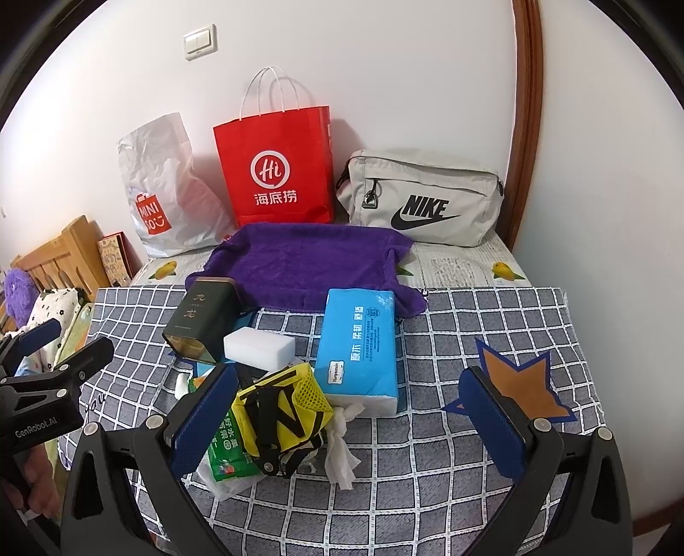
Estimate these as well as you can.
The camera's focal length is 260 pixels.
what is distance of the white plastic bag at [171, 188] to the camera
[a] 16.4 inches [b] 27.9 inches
[a]
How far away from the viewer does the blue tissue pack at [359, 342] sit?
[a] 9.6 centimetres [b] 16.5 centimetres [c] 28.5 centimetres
[c]
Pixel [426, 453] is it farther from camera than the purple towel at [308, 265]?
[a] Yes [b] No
[b]
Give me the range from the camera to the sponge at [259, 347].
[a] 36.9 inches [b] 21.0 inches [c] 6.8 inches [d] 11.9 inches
[d]
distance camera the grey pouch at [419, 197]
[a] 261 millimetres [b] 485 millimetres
[b]
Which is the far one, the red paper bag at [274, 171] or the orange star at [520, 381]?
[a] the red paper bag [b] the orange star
[a]
